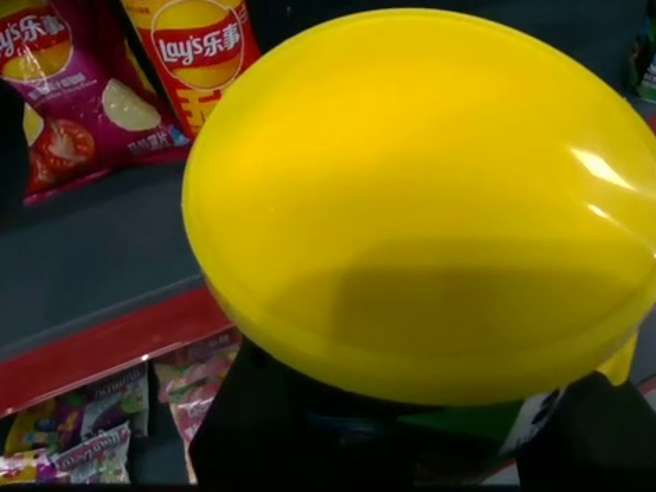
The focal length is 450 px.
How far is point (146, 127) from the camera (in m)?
0.43
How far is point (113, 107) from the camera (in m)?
0.42
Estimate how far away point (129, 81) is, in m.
0.43
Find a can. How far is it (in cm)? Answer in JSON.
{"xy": [189, 24], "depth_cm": 23.6}
